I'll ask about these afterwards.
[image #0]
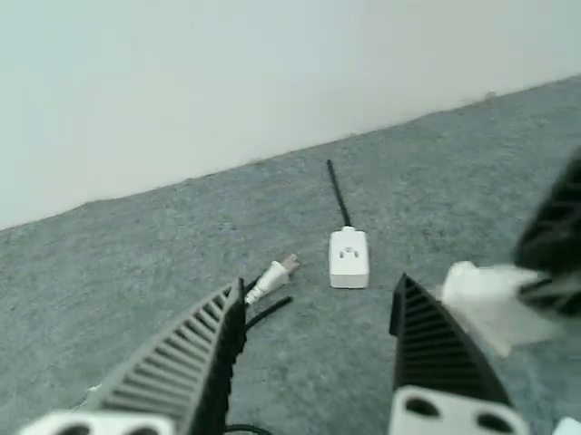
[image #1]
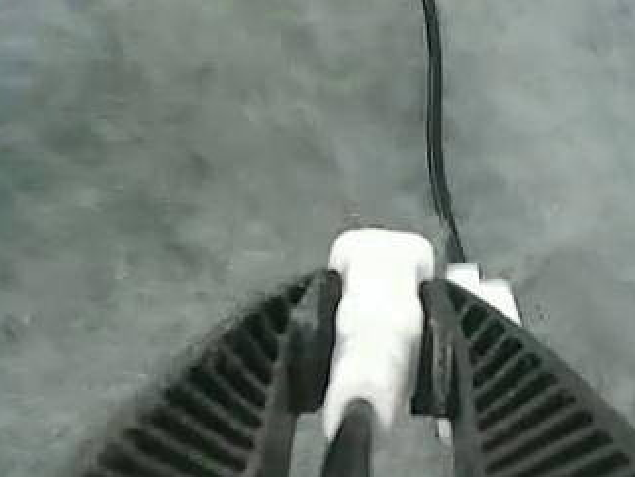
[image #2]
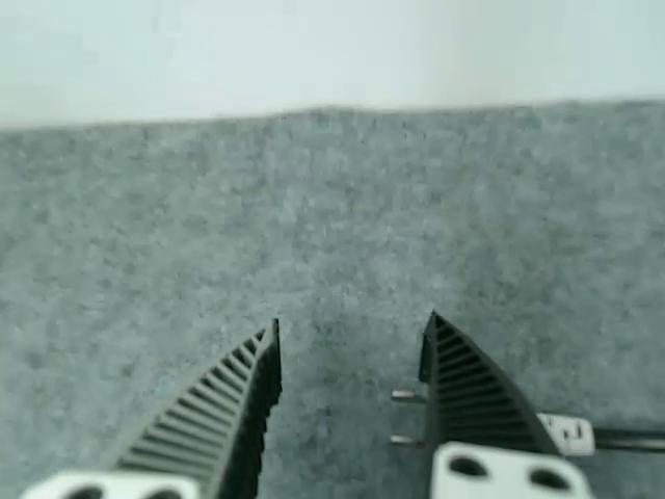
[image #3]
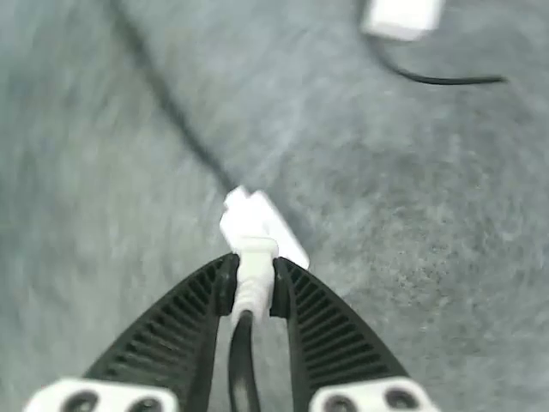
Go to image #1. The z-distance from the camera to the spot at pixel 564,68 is 0.341 metres.
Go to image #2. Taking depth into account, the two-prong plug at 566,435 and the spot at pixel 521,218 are 0.080 metres apart.
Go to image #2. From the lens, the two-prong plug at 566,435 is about 0.130 metres away.
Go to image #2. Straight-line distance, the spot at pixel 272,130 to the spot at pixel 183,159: 0.044 metres.
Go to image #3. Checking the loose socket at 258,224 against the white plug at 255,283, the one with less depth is the white plug.
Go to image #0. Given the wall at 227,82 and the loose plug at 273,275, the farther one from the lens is the wall.
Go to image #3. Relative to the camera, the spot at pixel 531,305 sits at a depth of 0.245 metres.
